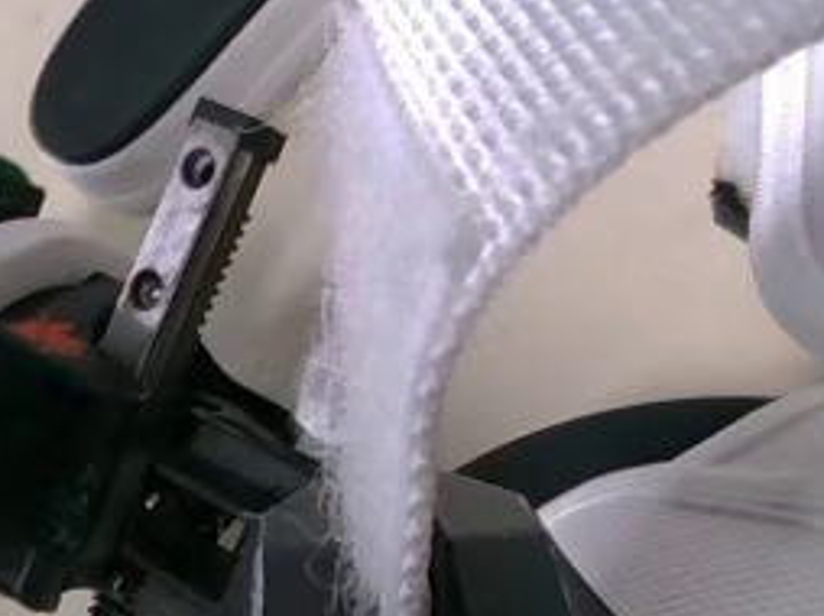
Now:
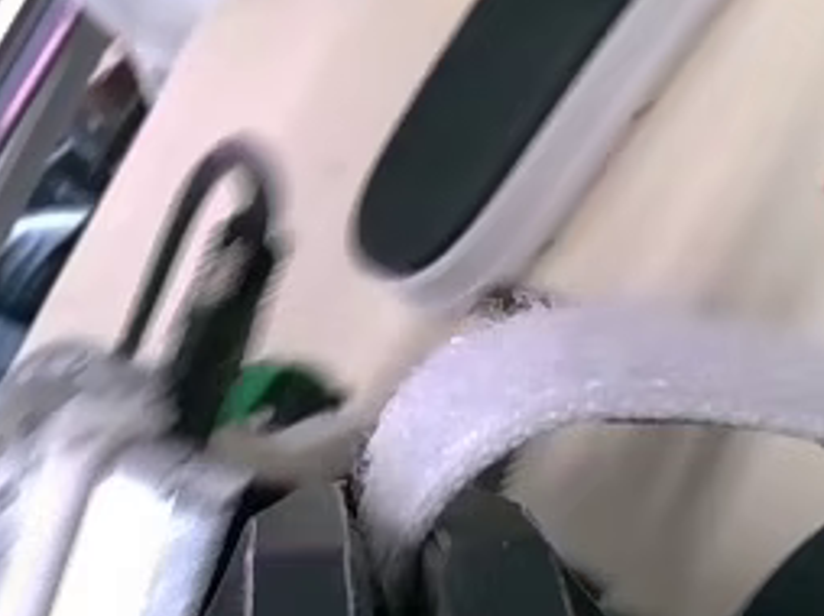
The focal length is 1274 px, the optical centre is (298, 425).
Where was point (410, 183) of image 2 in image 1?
[101, 57]
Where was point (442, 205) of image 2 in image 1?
[131, 90]
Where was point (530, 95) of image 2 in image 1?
out of view
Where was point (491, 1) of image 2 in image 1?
out of view
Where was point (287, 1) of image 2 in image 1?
out of view
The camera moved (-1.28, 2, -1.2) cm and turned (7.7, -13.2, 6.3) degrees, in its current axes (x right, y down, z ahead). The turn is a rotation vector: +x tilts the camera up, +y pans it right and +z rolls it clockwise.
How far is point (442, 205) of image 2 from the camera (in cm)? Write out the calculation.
In image 1: (131, 90)
Lens distortion: small
With the camera's turn undone = (131, 90) rotated by (-7.7, 13.2, -6.3) degrees = (401, 273)
Disparity in y = 273 - 205 = 68 px
Pixels from centre = 273 - 425 = -152 px
Depth = (focal length * move down - pixels from centre * move ahead) / disparity = (1274 * 2 - (-152) * (-1.2)) / 68 = (2548 - 182.4) / 68 = 2365.6 / 68 = 34.8 cm
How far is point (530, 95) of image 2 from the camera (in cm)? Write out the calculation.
In image 1: out of view, so can't triangulate
Estimated depth ~ 34.3 cm
